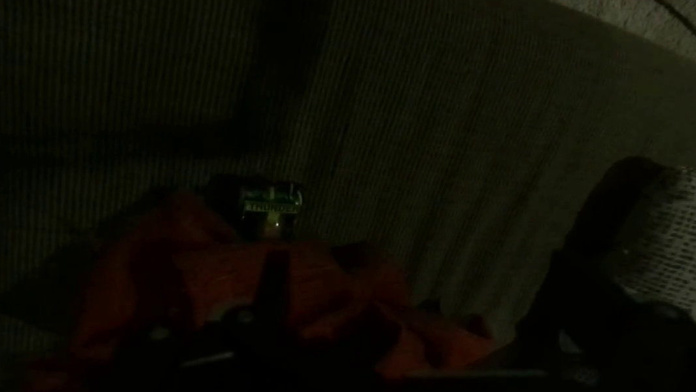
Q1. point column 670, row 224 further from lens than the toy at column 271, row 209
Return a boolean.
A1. true

